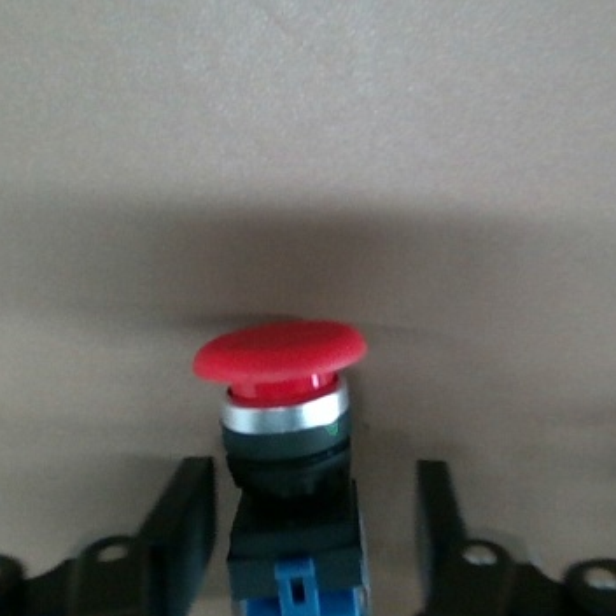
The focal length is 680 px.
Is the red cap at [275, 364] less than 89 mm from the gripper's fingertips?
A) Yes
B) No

A

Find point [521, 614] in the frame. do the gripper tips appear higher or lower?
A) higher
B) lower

A

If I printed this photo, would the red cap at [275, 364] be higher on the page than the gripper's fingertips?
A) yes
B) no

A

